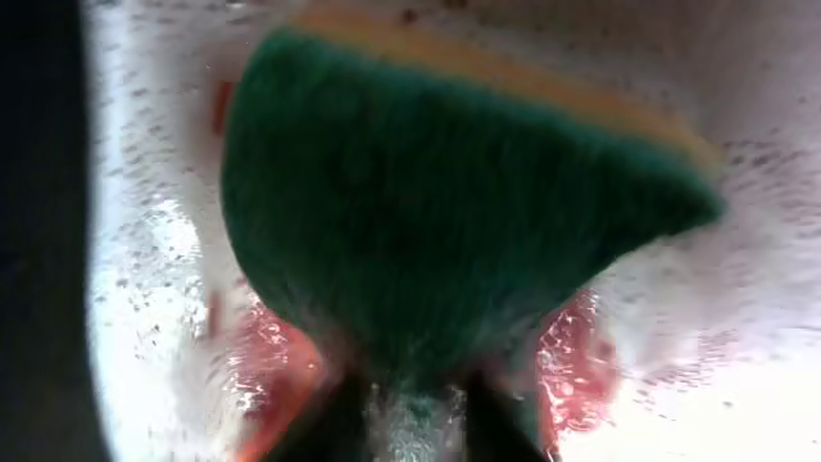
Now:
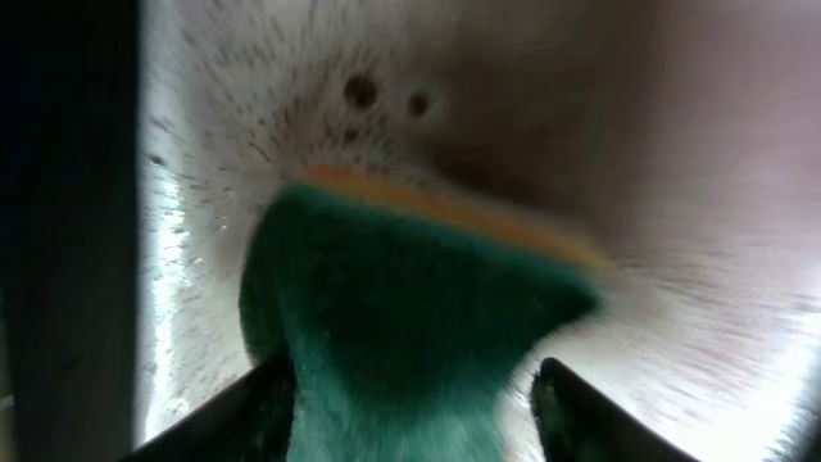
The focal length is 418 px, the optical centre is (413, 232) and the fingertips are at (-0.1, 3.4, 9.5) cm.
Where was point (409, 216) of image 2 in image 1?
[457, 77]
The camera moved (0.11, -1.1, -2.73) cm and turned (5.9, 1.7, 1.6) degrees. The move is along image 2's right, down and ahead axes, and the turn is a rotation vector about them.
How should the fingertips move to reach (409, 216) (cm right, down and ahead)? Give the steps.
Same point in image 1: (457, 77)
Lens distortion: small
Without the rotation = (457, 77) rotated by (-5.9, -1.7, -1.6) degrees = (440, 124)
Disparity in y = 124 - 216 = -92 px
Pixels from centre = 124 - 232 = -108 px
Depth = (focal length * move down - pixels from centre * move ahead) / disparity = (418 * (-1.1) - (-108) * (-2.73)) / (-92) = (-459.8 - 294.84) / (-92) = -754.64 / (-92) = 8.2 cm
Right of the camera = (x - centre x) * depth / focal length = (409 - 413) * 8.2 / 418 = -0.1 cm
Down from the camera = (y - centre y) * depth / focal length = (216 - 232) * 8.2 / 418 = -0.3 cm
Offset = (right, down, depth) - fingertips = (-0.1, -0.3, 8.2) - (-0.1, 3.4, 9.5) = (0.0, -3.7, -1.3) cm
Between the fingers? no
